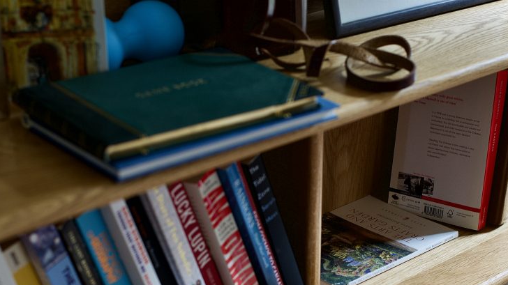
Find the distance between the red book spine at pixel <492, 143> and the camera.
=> About 1.53m
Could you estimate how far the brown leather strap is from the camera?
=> About 1.30m
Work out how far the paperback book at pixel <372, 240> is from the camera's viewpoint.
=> About 1.56m
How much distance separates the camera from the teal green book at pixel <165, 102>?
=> About 1.18m
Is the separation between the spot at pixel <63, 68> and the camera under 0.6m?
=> No
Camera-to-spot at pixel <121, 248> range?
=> About 1.23m
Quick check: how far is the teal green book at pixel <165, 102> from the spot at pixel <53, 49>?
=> About 0.15m
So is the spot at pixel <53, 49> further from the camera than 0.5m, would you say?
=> Yes
